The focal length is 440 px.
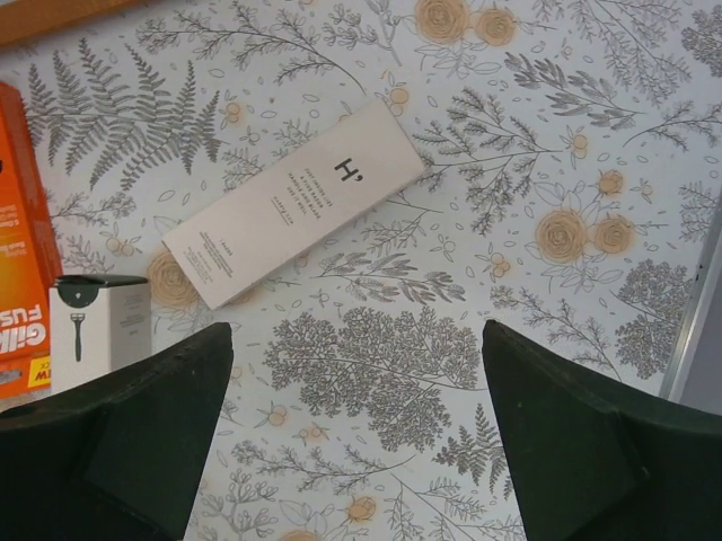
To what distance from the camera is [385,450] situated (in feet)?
1.057

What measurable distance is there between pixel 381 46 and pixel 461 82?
6.3 cm

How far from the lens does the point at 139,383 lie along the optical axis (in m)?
0.091

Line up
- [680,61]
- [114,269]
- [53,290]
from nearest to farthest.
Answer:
[53,290] → [114,269] → [680,61]

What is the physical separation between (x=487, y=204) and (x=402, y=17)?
0.482ft

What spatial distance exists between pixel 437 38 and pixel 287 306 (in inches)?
8.63

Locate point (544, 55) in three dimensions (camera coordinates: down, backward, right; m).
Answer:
(-0.161, -0.322, 0.134)

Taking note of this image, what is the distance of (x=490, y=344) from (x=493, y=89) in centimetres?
24.3

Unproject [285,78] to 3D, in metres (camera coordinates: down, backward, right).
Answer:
(-0.138, -0.309, -0.053)

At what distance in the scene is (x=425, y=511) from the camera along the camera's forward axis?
326 millimetres

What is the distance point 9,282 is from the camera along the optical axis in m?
0.276

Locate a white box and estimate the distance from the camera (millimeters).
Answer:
(295, 215), 278 millimeters

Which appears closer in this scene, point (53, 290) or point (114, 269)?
point (53, 290)

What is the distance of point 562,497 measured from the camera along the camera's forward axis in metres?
0.091

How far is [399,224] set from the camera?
318 millimetres

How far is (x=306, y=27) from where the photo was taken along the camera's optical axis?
1.012ft

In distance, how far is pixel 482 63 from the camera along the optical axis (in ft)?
1.046

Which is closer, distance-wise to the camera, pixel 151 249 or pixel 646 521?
pixel 646 521
